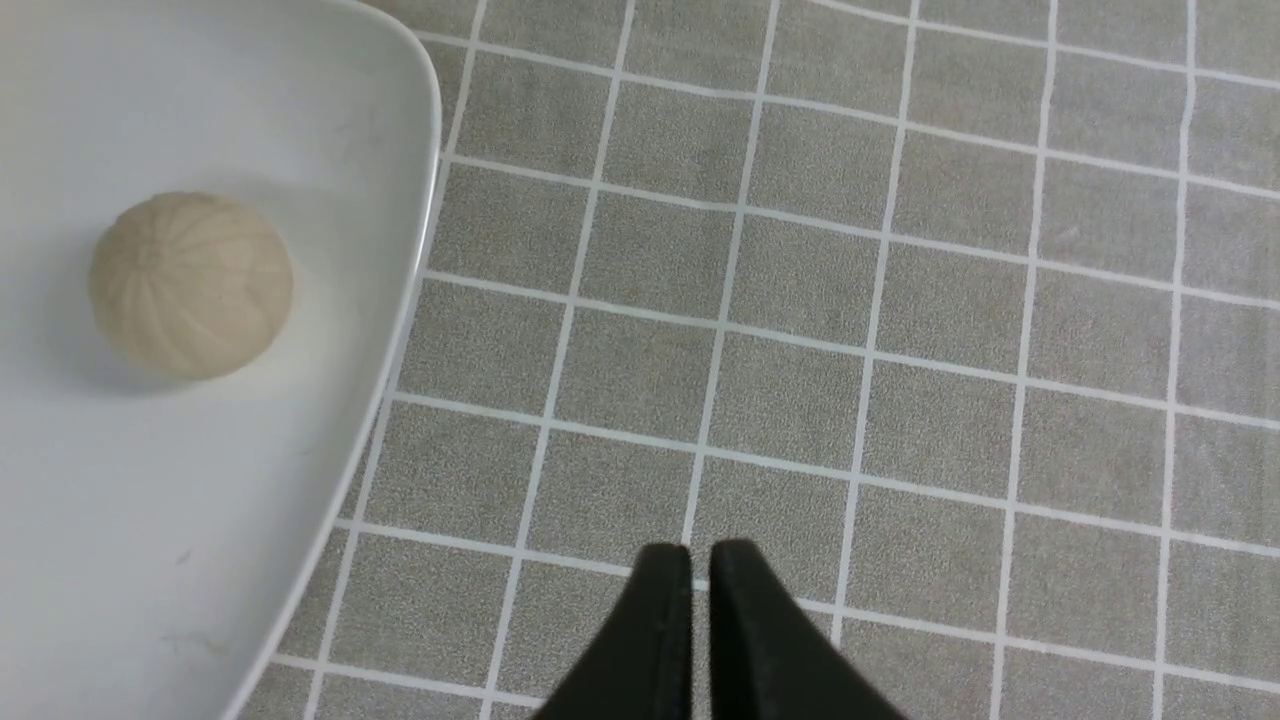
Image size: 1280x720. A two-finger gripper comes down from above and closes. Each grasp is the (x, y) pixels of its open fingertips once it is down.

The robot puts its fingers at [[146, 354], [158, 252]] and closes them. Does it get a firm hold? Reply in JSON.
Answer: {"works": false, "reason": "too_narrow"}

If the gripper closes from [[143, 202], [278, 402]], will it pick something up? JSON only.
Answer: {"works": true}

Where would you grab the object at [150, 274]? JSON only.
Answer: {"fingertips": [[119, 398], [298, 202]]}

